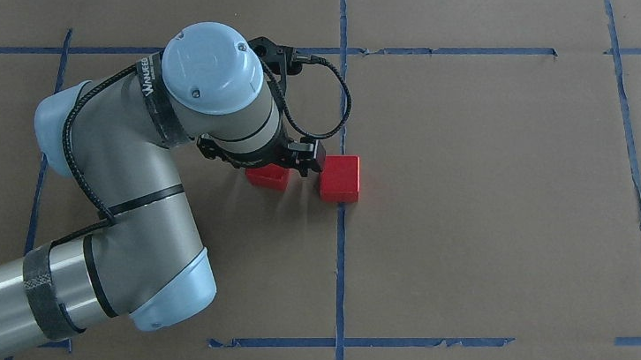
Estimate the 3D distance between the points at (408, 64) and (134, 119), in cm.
46.5
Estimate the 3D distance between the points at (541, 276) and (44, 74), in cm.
73.7
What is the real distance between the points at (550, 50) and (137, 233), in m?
0.636
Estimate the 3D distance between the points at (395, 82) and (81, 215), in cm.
45.9
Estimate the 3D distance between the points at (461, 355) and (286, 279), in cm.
23.5
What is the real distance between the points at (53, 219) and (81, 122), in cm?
36.1
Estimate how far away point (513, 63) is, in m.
0.890
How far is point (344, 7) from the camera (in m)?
0.928
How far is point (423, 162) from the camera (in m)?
0.839
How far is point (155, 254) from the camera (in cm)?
51.5
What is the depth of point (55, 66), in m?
0.887
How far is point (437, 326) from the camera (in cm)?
76.2
